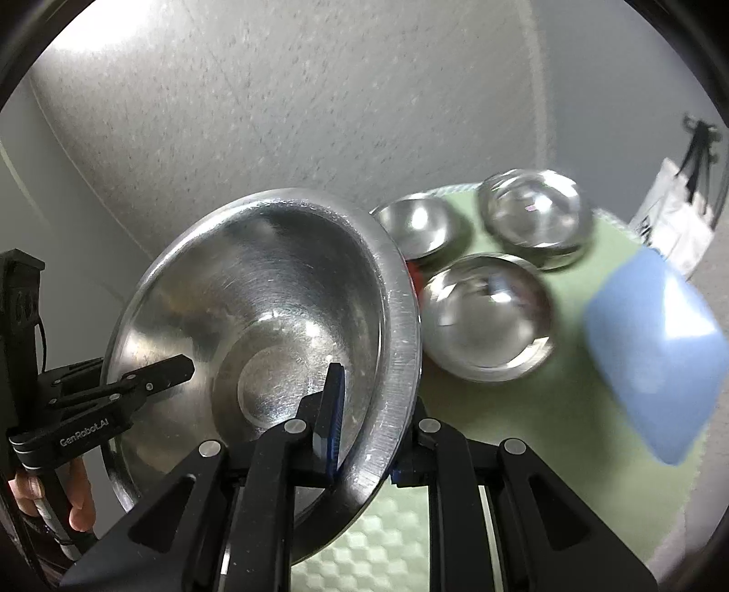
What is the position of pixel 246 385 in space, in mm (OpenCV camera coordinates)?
(-83, 63, 188)

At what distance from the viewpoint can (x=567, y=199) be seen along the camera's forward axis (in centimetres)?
26.2

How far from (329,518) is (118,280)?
1177 millimetres

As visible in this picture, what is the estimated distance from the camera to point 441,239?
0.33 m

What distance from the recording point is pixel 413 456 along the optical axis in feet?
0.23

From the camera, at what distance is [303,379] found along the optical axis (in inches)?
7.03

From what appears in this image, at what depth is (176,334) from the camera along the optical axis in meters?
0.18

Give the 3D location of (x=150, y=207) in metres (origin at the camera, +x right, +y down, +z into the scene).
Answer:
(-0.843, -0.370, 0.850)

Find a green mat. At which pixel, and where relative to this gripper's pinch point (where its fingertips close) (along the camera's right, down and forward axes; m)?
(523,418), offset (0.140, 0.066, 0.064)

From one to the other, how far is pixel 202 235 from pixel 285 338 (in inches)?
3.80

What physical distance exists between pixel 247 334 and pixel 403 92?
102.5 cm

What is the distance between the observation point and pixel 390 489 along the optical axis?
200 mm

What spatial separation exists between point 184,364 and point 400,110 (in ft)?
3.46

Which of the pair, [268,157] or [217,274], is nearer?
[217,274]

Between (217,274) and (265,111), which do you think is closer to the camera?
(217,274)

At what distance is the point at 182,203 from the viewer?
0.90 m

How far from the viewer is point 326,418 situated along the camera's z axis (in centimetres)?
8.1

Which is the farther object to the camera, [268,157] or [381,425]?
[268,157]

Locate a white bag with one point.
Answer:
(670,213)
